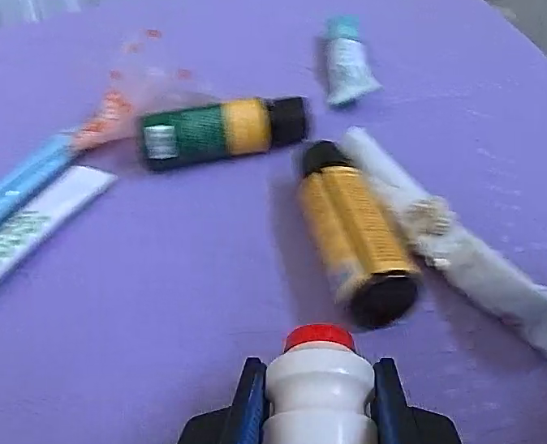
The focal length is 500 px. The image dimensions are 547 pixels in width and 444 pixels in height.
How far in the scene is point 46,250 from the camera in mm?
178

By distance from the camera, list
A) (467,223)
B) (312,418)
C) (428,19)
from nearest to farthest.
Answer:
(312,418), (467,223), (428,19)

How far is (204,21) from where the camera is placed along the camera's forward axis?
313 mm

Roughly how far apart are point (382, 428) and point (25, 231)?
147mm

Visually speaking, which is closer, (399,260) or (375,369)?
(375,369)

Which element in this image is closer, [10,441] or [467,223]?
[10,441]

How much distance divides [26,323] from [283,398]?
102mm

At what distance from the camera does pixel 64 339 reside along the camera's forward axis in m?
0.150

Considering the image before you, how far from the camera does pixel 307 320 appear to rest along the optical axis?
0.490ft

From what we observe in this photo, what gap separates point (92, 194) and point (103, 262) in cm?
3.5

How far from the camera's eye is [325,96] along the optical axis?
0.237 meters

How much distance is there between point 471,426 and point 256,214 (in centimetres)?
10.4

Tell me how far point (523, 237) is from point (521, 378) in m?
0.058

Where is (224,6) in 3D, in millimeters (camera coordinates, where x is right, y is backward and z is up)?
(-37, -330, 151)

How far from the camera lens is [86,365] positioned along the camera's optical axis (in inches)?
5.61

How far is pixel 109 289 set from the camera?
6.41 inches

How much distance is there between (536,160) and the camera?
0.646 feet

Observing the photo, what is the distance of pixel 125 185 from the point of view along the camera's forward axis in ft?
0.658

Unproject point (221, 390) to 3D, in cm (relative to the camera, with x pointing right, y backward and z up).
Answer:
(-1.5, -13.5, -4.7)

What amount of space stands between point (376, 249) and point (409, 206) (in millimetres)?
31

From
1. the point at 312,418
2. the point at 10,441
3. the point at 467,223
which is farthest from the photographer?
the point at 467,223

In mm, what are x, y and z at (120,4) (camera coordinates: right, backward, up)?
(-122, -354, 170)

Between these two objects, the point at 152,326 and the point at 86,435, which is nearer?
the point at 86,435
